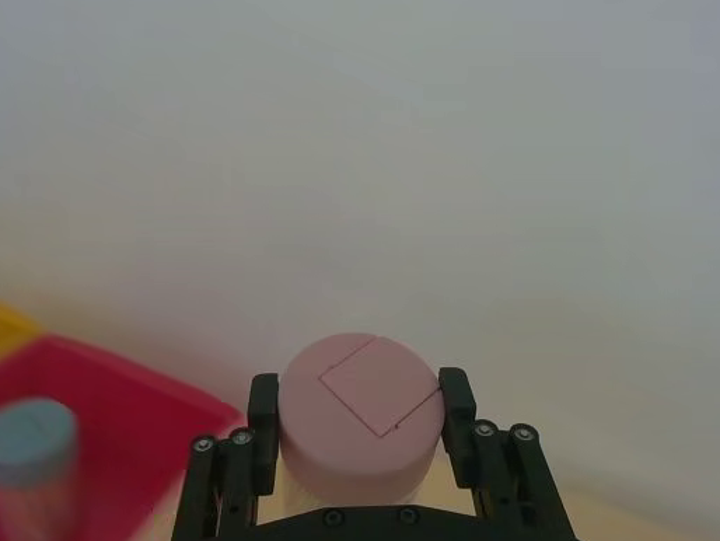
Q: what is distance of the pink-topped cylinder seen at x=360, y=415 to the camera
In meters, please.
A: Roughly 0.155 m.
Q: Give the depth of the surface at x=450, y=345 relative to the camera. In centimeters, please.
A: Somewhere near 36.4 cm.
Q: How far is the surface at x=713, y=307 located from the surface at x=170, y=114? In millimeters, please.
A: ~355 mm
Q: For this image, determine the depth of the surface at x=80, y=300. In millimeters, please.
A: It's about 483 mm away.
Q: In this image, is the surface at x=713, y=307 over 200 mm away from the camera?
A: Yes
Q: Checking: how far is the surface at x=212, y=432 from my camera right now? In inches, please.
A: Looks like 14.3 in.
